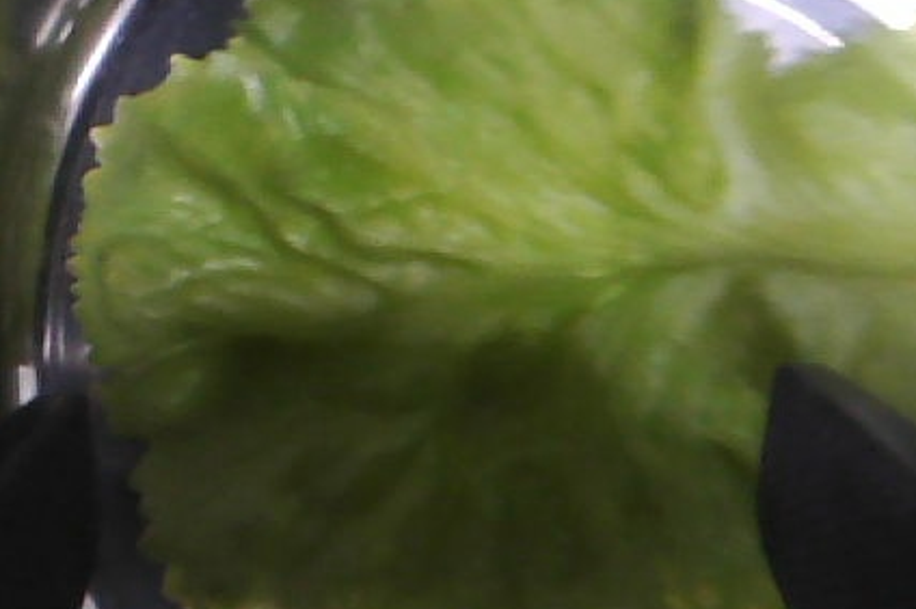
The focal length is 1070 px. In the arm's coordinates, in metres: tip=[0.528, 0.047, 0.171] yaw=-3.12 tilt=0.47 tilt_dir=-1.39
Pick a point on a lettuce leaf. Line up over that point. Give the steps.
Lettuce leaf: pixel (469, 335)
Going straight down, the gripper lands at: (427, 442)
Error right in the picture: about 0.005 m
Error up in the picture: about 0.013 m
Picture right, in the arm's axes = (cos(yaw), sin(yaw)) = (cos(-3.12), sin(-3.12)) = (-1.000, -0.022)
Picture up, in the arm's axes = (-sin(yaw), cos(yaw)) = (0.022, -1.000)
Move = error right * picture right + error up * picture up = 0.005 * (-1.000, -0.022) + 0.013 * (0.022, -1.000) = (-0.005, -0.013) m
Target = tip + move = (0.528, 0.047) + (-0.005, -0.013) = (0.523, 0.034) m
Length of the move = sqrt((-0.005)^2 + (-0.013)^2) = 0.014 m
Lined up before moving (within 0.02 m)? 0.014 < 0.02, so yes
